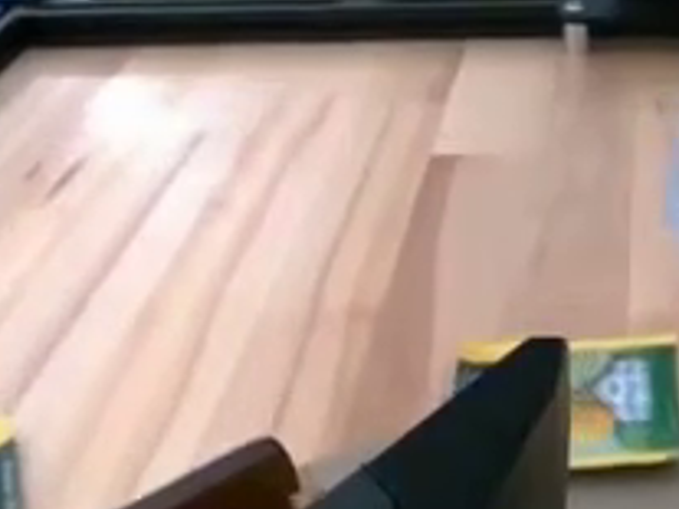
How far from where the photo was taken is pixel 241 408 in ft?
1.246

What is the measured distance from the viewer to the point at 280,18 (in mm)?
602

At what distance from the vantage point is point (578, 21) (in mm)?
534

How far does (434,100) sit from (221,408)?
21.1 cm

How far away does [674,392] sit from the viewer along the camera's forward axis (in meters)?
0.338

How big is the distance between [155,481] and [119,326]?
84mm

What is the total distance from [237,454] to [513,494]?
0.197 m

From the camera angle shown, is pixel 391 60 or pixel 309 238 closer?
pixel 309 238

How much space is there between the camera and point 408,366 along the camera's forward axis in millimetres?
381

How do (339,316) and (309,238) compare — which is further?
(309,238)

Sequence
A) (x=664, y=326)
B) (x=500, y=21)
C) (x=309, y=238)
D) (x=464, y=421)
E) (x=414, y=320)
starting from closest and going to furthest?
(x=464, y=421), (x=664, y=326), (x=414, y=320), (x=309, y=238), (x=500, y=21)

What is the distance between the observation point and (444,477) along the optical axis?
0.247 feet

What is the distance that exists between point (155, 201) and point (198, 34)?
0.513 ft

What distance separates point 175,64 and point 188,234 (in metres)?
0.164

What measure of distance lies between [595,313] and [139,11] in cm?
35.0

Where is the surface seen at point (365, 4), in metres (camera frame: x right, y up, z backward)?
(0.015, 0.135, -0.588)

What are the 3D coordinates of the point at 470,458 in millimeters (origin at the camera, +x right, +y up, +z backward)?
(10, -15, -79)

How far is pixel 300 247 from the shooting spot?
0.450 m

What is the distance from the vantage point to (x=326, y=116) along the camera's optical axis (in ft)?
1.746

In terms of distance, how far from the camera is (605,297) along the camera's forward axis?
0.389 metres

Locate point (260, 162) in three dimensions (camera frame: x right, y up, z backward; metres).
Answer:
(-0.033, 0.042, -0.508)

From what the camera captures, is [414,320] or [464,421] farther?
[414,320]

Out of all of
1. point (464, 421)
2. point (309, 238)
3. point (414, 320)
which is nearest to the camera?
point (464, 421)
